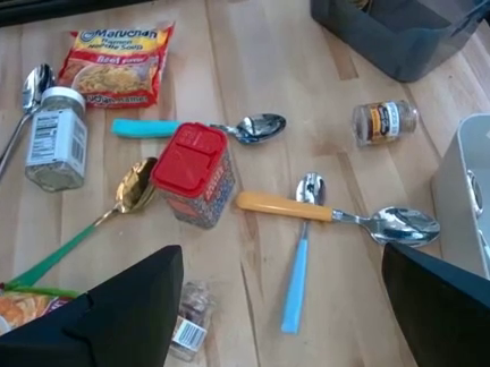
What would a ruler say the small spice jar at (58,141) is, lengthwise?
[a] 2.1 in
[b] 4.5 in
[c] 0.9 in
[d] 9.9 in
[b]
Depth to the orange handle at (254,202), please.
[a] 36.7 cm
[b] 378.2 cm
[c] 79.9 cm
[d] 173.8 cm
[a]
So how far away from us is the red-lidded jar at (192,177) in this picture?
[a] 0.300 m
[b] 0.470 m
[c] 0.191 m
[a]
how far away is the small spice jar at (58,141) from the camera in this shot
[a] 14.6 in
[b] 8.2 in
[a]
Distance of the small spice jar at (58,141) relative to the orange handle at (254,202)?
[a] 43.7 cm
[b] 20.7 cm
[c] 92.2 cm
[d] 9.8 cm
[b]
